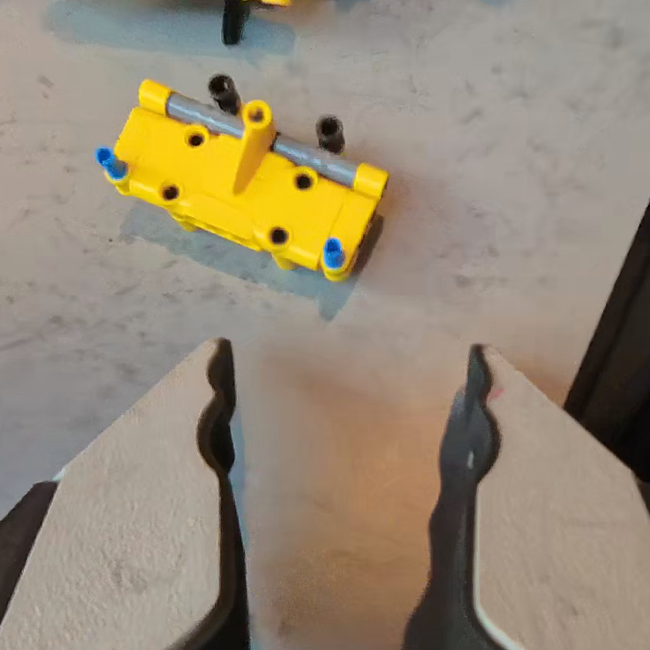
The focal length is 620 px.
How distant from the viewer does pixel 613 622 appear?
66mm

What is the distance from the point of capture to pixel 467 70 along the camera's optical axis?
21.4cm

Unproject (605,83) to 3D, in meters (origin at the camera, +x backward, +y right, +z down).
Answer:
(-0.209, 0.091, -0.075)

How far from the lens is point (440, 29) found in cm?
22.3

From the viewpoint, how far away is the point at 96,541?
8.0 centimetres

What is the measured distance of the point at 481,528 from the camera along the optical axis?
8.1 cm

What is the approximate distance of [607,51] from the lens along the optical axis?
215 mm

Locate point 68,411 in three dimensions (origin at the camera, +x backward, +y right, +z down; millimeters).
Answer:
(-165, -67, 24)

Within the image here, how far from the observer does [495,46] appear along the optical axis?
219 millimetres

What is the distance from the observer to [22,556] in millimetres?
78

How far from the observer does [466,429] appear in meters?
0.157
